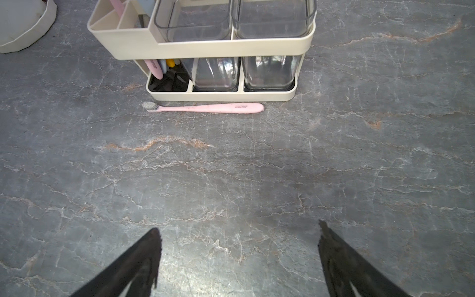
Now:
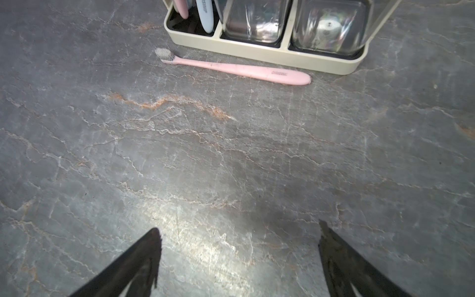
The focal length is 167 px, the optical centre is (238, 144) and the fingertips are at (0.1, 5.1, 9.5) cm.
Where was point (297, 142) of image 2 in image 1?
[263, 154]
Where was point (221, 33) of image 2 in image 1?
[192, 87]
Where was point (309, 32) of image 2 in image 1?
[255, 77]
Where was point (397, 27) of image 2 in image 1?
[316, 62]
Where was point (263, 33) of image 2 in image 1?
[224, 83]
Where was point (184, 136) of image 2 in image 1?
[174, 167]
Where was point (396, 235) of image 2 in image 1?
[344, 208]
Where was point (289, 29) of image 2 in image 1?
[242, 78]
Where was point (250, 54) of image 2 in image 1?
[217, 98]
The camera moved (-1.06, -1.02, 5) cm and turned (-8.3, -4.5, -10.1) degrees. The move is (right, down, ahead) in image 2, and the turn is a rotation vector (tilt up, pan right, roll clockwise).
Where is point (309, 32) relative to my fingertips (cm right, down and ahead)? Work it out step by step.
Same point in image 1: (255, 77)
Lens distortion: small
Without the rotation = (255, 77) rotated by (8.3, 4.5, 10.1) degrees = (285, 52)
Disparity in x = 285 - 309 = -24 px
Pixels from centre = 285 - 238 = 47 px
Depth = (focal length * move right - pixels from centre * move ahead) / disparity = (167 * (-1.06) - 47 * 5) / (-24) = (-177.02 - 235) / (-24) = -412.02 / (-24) = 17.2 cm
Right of the camera: about 7.3 cm
Down from the camera: about -10.8 cm
Offset = (right, down, depth) - fingertips = (7.3, -10.8, 17.2) - (0.1, 5.1, 9.5) = (7.2, -15.9, 7.7) cm
Between the fingers? no
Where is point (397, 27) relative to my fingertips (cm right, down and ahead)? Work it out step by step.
Same point in image 1: (316, 62)
Lens distortion: small, but non-square pixels can throw off triangulation
Estimated depth: about 18.0 cm
Right of the camera: about 17.3 cm
Down from the camera: about -11.8 cm
Offset = (right, down, depth) - fingertips = (17.3, -11.8, 18.0) - (0.1, 5.1, 9.5) = (17.2, -16.9, 8.5) cm
Between the fingers? no
